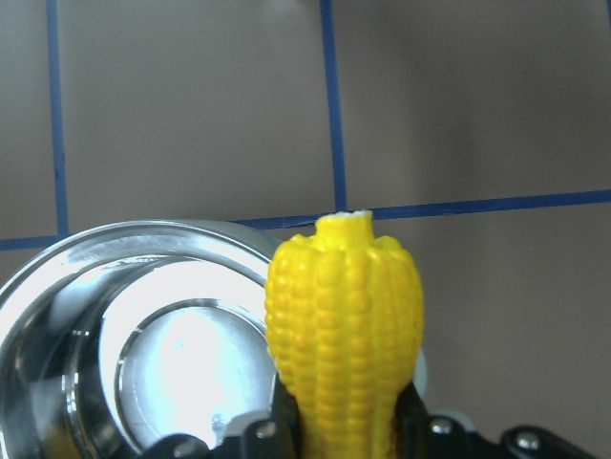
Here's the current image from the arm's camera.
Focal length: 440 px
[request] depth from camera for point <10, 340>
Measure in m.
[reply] 0.265
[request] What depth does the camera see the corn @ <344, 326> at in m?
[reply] 0.124
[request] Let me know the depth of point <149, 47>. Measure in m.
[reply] 0.390
